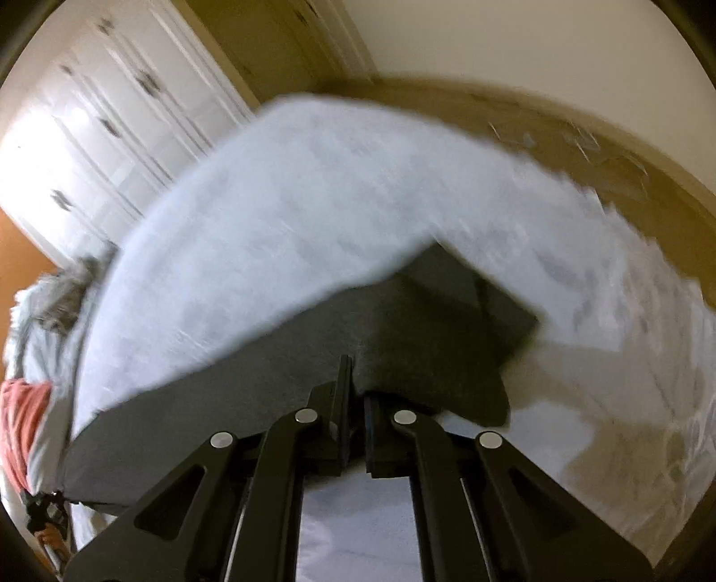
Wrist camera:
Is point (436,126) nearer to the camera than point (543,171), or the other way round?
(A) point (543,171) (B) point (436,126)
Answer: (A) point (543,171)
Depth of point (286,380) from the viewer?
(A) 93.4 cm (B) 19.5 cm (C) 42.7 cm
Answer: (B) 19.5 cm
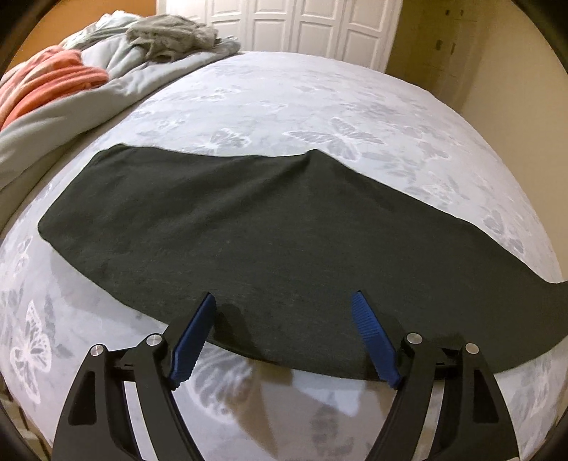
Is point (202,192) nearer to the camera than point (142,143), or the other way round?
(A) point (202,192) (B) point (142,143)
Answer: (A) point (202,192)
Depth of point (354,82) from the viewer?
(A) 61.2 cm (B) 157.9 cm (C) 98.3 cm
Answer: (A) 61.2 cm
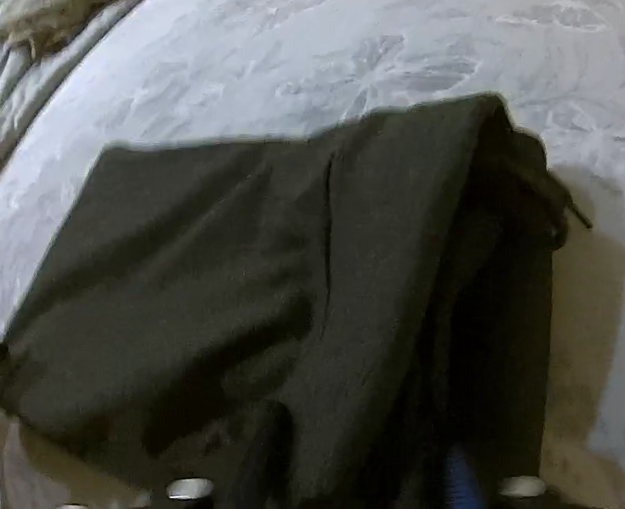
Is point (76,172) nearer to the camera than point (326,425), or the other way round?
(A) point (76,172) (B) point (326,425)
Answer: (B) point (326,425)
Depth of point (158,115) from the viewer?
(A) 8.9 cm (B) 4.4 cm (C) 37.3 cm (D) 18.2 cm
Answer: (C) 37.3 cm
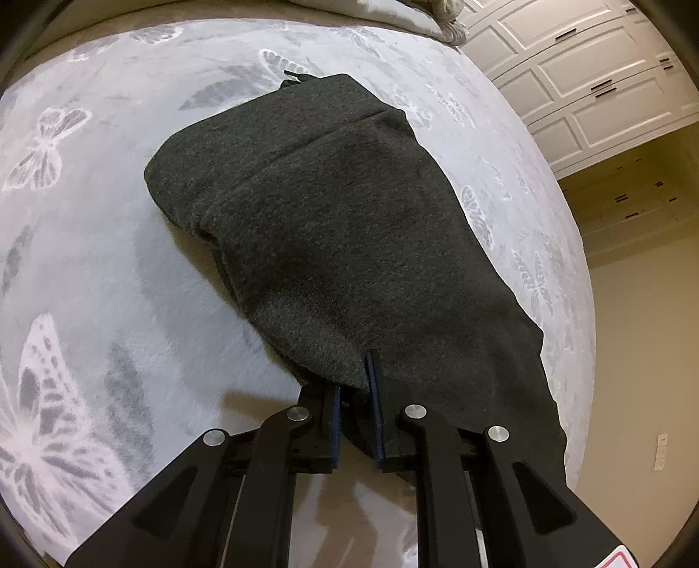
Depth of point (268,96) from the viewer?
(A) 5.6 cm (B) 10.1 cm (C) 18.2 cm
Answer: (B) 10.1 cm
